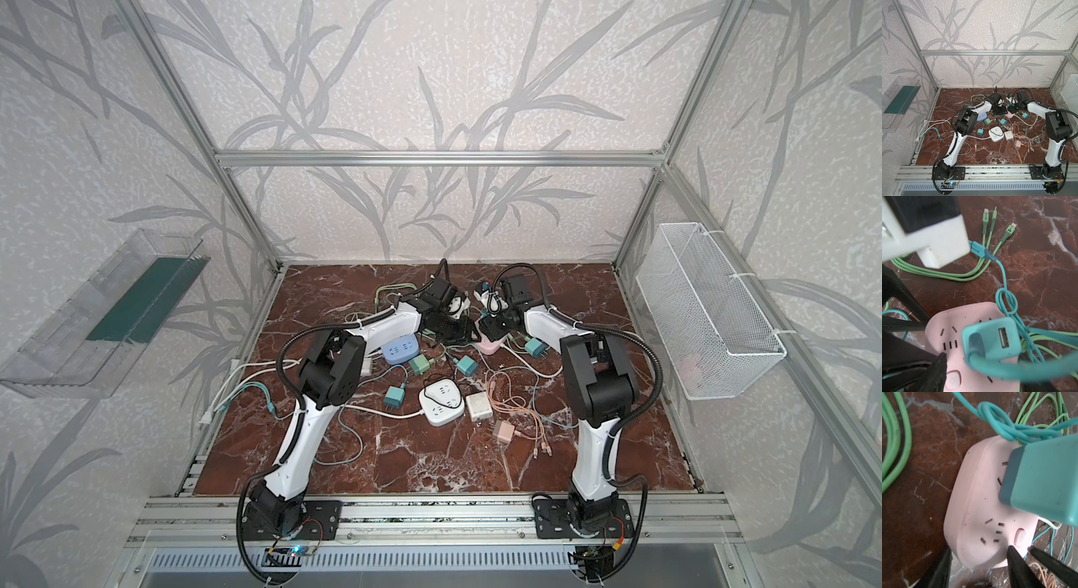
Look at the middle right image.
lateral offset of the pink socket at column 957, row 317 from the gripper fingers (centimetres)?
Left 2.5 cm.
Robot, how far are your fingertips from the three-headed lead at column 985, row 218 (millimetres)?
181 mm.
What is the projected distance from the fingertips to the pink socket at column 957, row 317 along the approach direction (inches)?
1.5 in.
